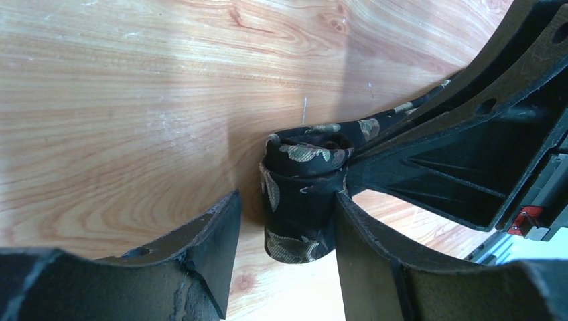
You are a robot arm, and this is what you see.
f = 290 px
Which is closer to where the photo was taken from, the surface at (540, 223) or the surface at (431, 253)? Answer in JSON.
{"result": "surface at (431, 253)"}
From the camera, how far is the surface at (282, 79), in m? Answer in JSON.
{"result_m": 0.161}
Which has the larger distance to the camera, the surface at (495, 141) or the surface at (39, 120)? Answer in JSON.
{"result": "surface at (495, 141)"}
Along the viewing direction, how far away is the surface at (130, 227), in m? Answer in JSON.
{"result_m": 0.121}
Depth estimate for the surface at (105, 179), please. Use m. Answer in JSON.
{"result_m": 0.112}
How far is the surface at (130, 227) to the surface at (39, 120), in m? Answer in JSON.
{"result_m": 0.051}
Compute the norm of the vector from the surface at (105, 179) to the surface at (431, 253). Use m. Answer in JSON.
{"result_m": 0.116}
